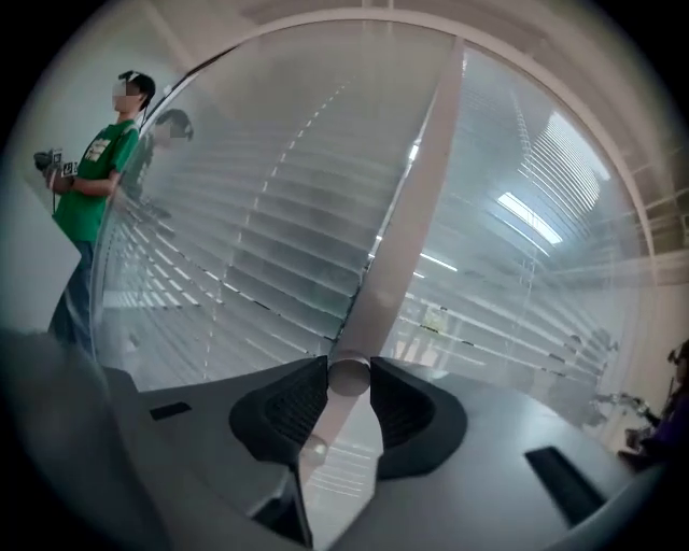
* **the surface at <204, 195> z distance from camera (mm):** 185
